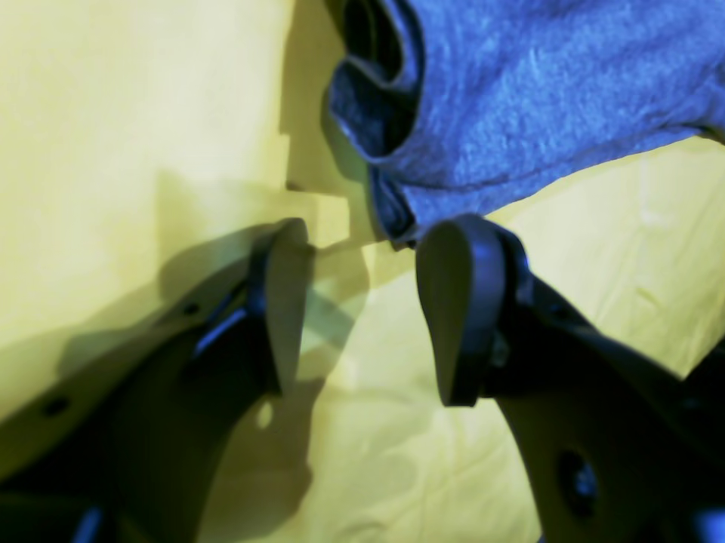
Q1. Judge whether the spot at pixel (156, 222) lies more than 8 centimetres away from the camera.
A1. Yes

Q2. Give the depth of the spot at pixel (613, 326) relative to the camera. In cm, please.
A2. Approximately 28.1 centimetres

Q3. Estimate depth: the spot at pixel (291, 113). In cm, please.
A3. Approximately 11.9 centimetres

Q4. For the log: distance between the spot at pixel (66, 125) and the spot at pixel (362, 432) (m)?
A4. Approximately 0.135 metres

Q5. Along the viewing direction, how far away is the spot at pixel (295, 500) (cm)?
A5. Approximately 15.2 centimetres

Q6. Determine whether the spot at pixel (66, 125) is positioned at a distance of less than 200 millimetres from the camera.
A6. Yes

